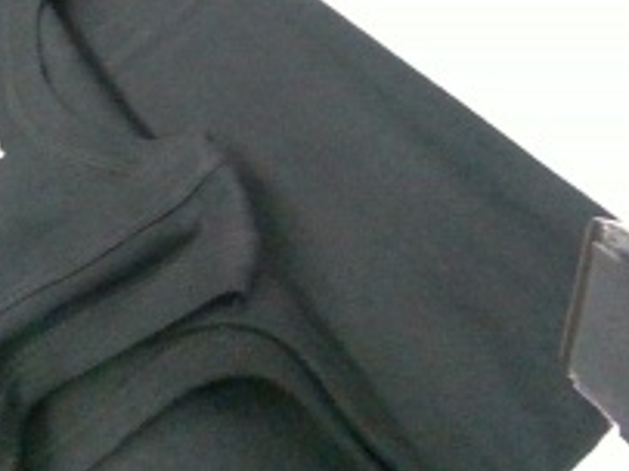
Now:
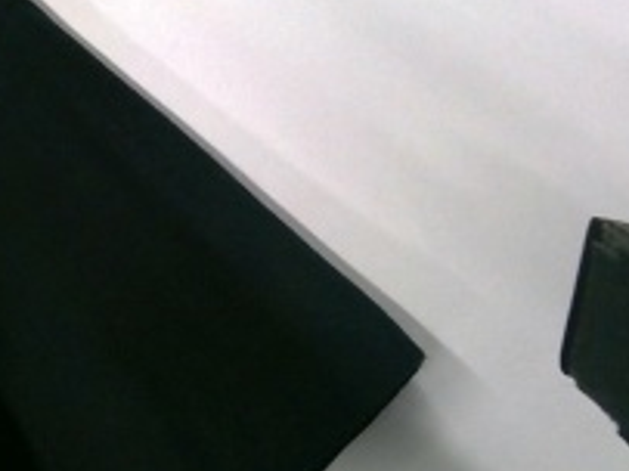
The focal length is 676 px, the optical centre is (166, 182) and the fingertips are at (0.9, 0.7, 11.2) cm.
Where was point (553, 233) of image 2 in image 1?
out of view
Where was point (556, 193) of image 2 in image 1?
out of view
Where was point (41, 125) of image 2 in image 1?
[341, 100]
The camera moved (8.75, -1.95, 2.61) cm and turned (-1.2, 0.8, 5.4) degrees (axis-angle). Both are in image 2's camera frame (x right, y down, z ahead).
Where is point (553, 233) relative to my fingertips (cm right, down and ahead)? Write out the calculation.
Match in image 1: out of view, so can't triangulate
Depth ~ 15.2 cm
Right of the camera = (x - centre x) * depth / focal length = (553 - 166) * 15.2 / 676 = 8.7 cm
Down from the camera = (y - centre y) * depth / focal length = (233 - 182) * 15.2 / 676 = 1.1 cm
From the fingertips = (right, down, depth) - fingertips = (8.7, 1.1, 15.2) - (0.9, 0.7, 11.2) = (7.8, 0.4, 4.0) cm
Would closing now pinch that exact spot? no
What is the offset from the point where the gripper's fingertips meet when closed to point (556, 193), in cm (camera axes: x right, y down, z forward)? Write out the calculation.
Match in image 1: out of view, so can't triangulate
Depth ~ 15.5 cm
Right of the camera = (x - centre x) * depth / focal length = (556 - 166) * 15.5 / 676 = 8.9 cm
Down from the camera = (y - centre y) * depth / focal length = (193 - 182) * 15.5 / 676 = 0.3 cm
From the fingertips = (right, down, depth) - fingertips = (8.9, 0.3, 15.5) - (0.9, 0.7, 11.2) = (8.0, -0.4, 4.3) cm
Would closing now pinch that exact spot? no
